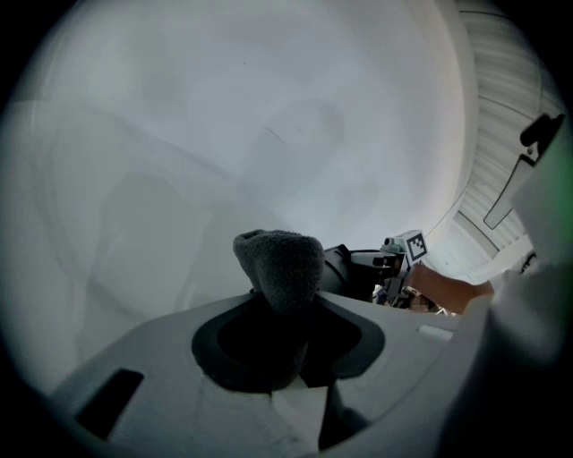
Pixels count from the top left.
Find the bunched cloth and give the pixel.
<280, 269>

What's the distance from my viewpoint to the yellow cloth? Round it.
I'd need a view that shows the yellow cloth, and this one doesn't.

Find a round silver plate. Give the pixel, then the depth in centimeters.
I can't find the round silver plate in this picture.

